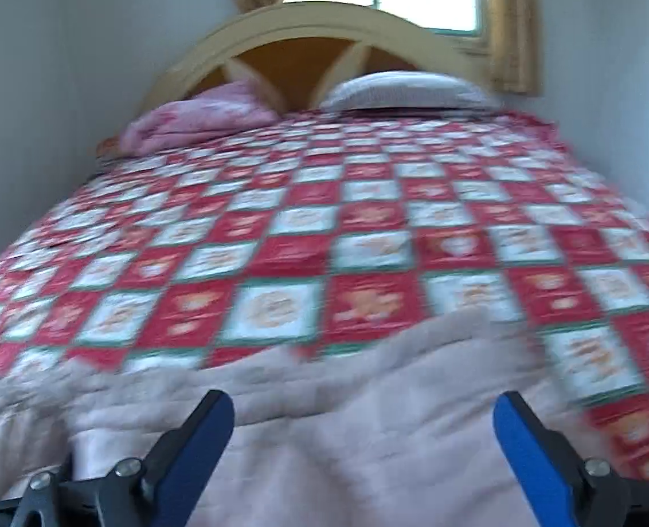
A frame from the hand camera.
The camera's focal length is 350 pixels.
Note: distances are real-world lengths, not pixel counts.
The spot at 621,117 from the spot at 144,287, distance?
Around 198 cm, point to point.

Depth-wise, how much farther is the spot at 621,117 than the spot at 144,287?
Depth difference is 78 cm.

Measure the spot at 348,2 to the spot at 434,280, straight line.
Around 147 cm.

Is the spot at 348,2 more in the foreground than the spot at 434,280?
no

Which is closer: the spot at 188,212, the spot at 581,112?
The spot at 188,212, by the look of it.

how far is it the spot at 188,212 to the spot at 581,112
191 cm

